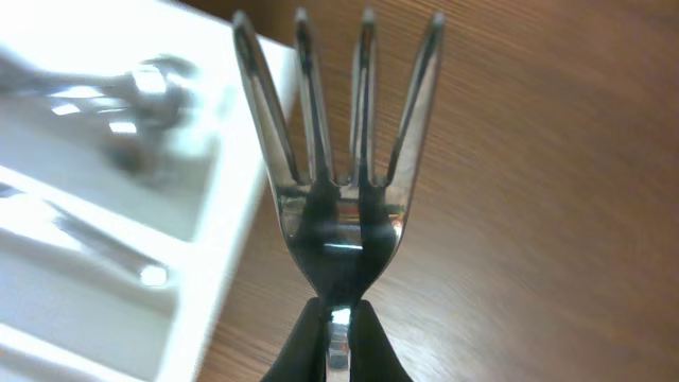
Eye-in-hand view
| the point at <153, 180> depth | 23.3 cm |
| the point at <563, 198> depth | 21.1 cm |
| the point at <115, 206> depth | 24.1 cm |
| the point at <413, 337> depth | 24.3 cm |
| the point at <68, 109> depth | 22.8 cm |
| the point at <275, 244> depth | 23.7 cm |
